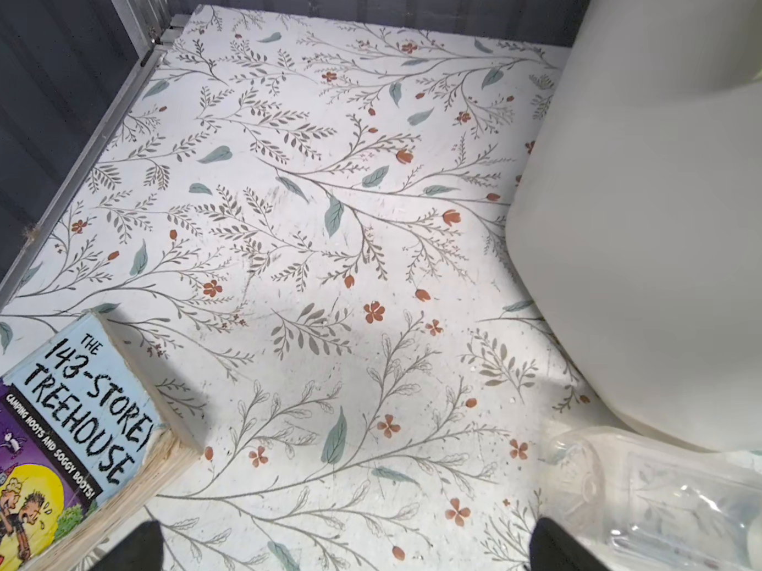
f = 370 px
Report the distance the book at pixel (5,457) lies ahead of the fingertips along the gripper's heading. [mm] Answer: 108 millimetres.
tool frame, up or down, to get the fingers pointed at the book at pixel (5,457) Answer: Down.
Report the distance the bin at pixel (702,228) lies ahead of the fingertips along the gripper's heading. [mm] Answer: 75 millimetres.
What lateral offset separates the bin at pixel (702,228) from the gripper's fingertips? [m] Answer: 0.134 metres to the right.
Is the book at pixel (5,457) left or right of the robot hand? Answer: Left.
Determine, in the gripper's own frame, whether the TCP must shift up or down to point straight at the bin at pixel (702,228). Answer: Up.
